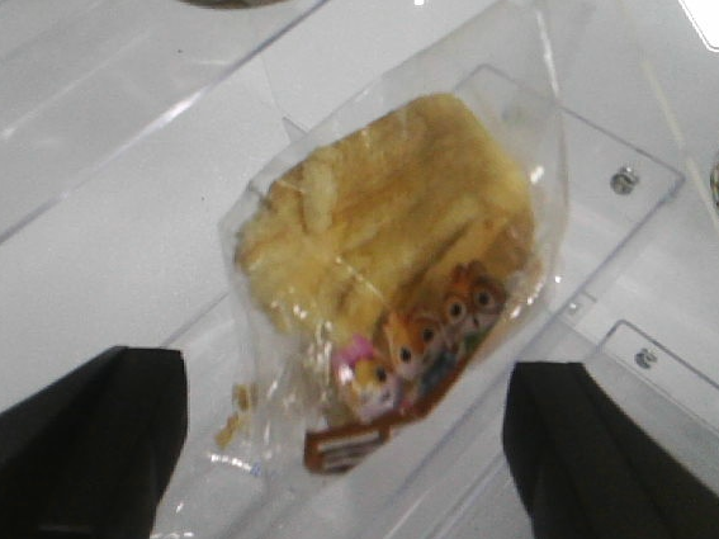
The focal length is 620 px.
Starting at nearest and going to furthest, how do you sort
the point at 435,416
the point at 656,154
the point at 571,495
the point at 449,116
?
the point at 571,495
the point at 449,116
the point at 435,416
the point at 656,154

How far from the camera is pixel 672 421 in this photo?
277mm

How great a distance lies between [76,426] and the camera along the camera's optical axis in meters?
0.087

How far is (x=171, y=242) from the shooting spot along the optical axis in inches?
14.02

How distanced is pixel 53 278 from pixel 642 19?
393mm

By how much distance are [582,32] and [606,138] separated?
3.60 inches

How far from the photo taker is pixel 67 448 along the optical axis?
8.4 centimetres

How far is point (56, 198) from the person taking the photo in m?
0.384

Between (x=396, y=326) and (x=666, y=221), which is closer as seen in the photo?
(x=396, y=326)

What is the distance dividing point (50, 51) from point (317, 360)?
1.434 ft

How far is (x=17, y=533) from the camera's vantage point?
71 mm

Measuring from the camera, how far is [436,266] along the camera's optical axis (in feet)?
0.432

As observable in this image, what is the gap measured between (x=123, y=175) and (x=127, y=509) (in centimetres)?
33.8

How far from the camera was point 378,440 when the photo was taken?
122 mm

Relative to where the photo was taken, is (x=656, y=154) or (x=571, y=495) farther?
(x=656, y=154)

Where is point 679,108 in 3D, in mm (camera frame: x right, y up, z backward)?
(184, 93, -360)

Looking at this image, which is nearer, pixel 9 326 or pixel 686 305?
pixel 686 305

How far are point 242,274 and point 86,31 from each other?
413 mm

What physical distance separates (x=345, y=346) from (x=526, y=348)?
0.198 m

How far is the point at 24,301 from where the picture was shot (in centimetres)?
34.8

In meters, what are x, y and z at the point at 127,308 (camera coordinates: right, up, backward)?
(-0.126, -0.021, -0.337)

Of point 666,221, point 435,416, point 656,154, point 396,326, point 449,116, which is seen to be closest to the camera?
point 396,326

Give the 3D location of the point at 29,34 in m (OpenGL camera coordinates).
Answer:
(-0.251, 0.179, -0.471)
